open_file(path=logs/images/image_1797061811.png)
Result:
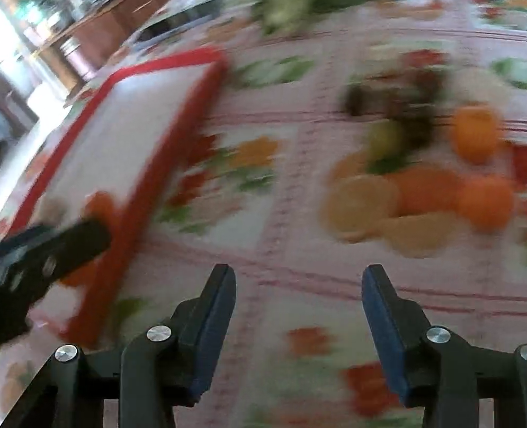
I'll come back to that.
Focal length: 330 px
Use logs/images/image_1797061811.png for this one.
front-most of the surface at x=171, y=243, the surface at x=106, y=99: The surface at x=171, y=243
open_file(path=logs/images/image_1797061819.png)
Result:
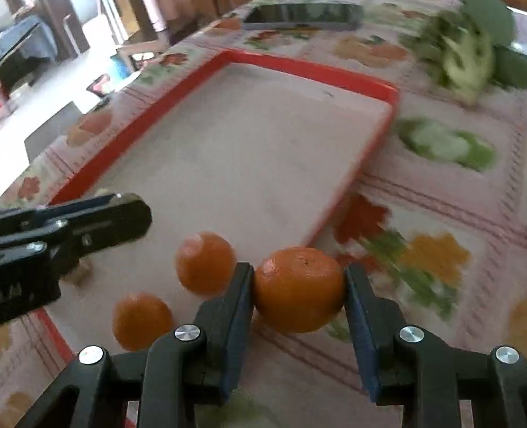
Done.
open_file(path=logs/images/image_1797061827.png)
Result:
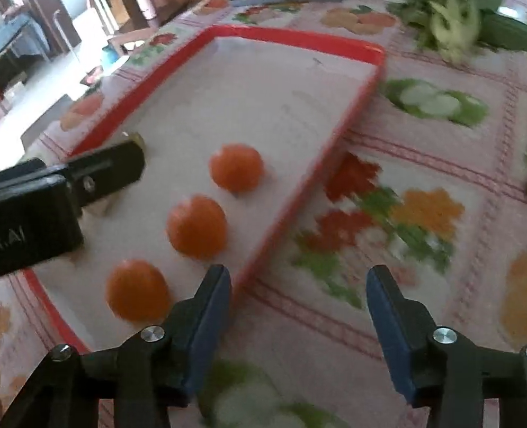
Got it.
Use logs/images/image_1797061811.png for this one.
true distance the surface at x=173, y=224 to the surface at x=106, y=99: 0.263 m
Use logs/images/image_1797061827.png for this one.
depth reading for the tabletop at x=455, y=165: 0.184 m
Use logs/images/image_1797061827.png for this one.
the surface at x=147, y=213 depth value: 0.223 m
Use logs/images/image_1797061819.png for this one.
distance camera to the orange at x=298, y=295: 0.104 m
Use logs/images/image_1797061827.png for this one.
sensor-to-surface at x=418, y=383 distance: 0.064 m
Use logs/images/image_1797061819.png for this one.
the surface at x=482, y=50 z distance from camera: 0.232 m
